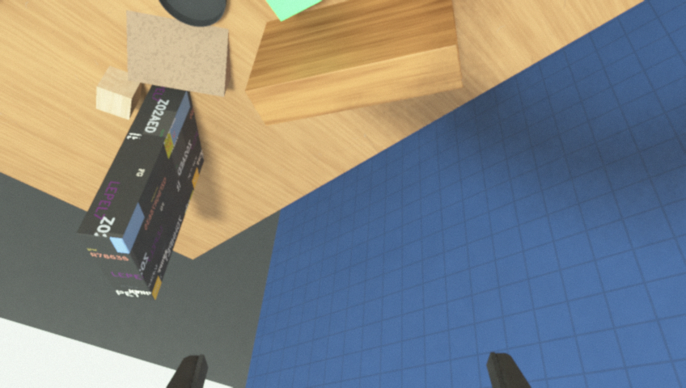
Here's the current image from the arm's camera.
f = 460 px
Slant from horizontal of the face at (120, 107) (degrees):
0
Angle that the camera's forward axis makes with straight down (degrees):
53
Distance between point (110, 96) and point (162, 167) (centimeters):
11.1
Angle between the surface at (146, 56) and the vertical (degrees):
62
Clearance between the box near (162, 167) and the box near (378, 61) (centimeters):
12.9
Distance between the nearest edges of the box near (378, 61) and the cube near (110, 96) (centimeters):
17.8
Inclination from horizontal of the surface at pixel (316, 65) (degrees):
90
